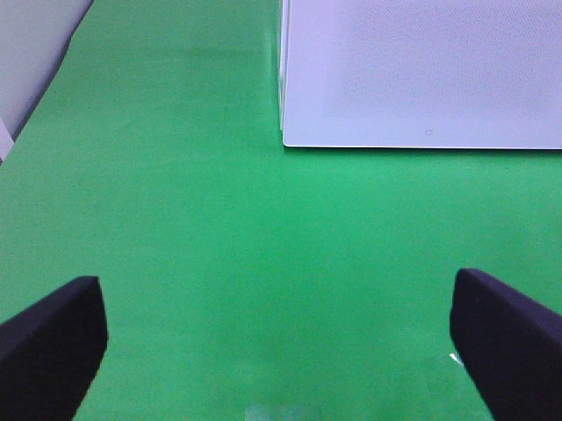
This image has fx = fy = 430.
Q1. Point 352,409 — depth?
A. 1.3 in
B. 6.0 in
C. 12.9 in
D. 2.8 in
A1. C.

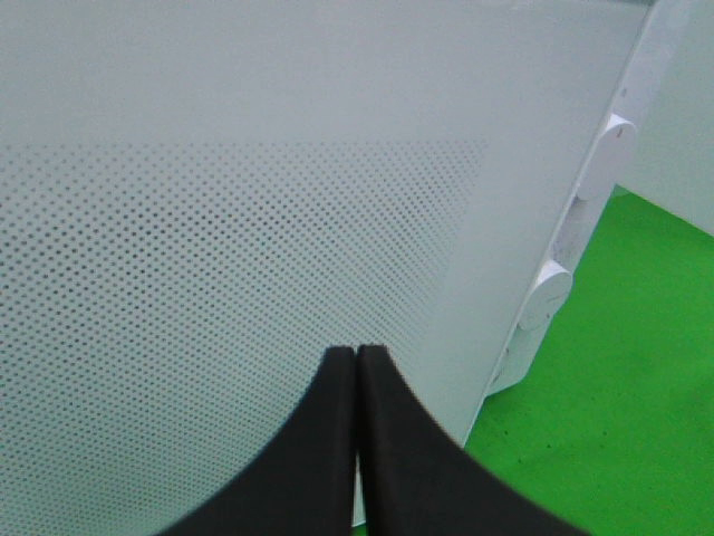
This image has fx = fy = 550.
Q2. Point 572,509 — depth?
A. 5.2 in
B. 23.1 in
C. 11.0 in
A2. C.

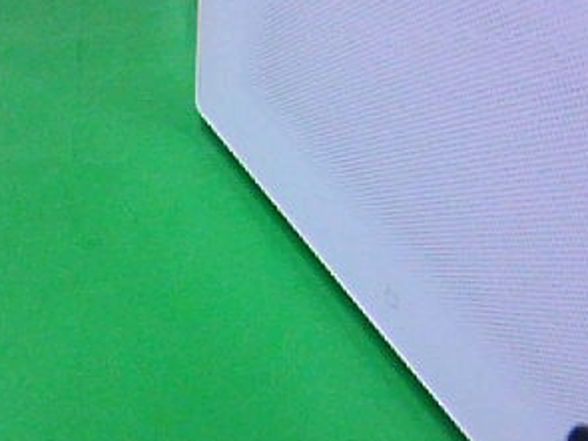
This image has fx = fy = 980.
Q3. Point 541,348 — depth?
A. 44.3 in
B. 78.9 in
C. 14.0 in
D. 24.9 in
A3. C.

